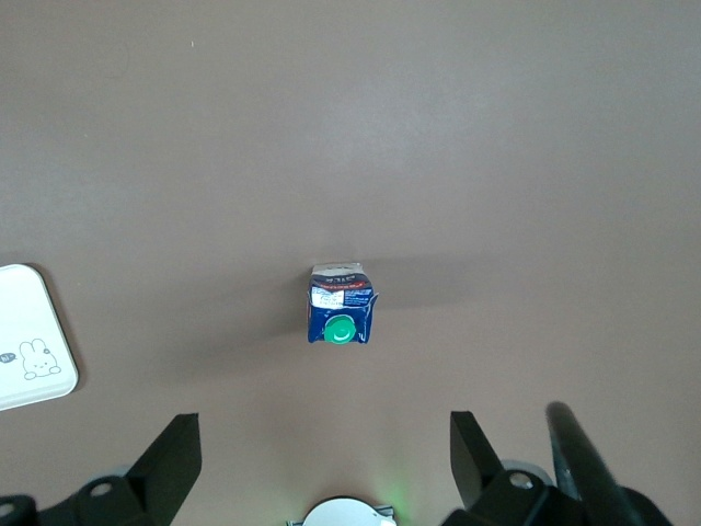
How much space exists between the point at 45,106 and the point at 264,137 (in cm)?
31.5

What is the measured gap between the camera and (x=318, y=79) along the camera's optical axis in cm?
60.3

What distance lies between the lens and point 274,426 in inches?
27.69

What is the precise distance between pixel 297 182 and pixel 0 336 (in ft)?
1.730

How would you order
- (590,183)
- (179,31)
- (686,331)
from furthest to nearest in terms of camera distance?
(686,331) > (590,183) > (179,31)

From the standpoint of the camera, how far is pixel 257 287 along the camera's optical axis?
2.159 feet

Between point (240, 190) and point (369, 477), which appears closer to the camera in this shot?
point (240, 190)

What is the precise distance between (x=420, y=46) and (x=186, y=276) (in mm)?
484

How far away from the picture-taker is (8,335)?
25.96 inches

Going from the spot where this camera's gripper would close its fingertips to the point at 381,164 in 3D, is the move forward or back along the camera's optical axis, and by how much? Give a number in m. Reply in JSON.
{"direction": "forward", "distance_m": 0.463}

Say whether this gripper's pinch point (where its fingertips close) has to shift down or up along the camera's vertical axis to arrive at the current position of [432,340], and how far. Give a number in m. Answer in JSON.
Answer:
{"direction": "down", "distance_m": 0.061}

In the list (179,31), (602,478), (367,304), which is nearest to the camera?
(602,478)

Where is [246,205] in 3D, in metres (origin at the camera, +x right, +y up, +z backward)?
(-0.159, 0.089, -0.634)

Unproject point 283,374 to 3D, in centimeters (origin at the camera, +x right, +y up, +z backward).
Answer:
(-11.3, -17.7, -68.6)

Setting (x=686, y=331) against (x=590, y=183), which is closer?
(x=590, y=183)

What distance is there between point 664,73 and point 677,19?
0.235ft

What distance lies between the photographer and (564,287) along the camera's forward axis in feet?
2.192

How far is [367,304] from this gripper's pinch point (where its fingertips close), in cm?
30.1

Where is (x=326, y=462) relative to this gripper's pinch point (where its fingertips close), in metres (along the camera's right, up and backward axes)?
(-0.034, -0.278, -0.555)

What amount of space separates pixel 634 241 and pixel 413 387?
0.417 meters

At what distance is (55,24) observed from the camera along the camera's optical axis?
0.582 meters

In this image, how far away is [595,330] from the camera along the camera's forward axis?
682 millimetres

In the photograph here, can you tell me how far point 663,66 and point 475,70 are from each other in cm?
27.2

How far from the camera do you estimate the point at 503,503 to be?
0.318 feet

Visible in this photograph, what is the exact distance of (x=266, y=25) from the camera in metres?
0.588

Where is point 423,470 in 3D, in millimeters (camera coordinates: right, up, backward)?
(121, -354, -725)
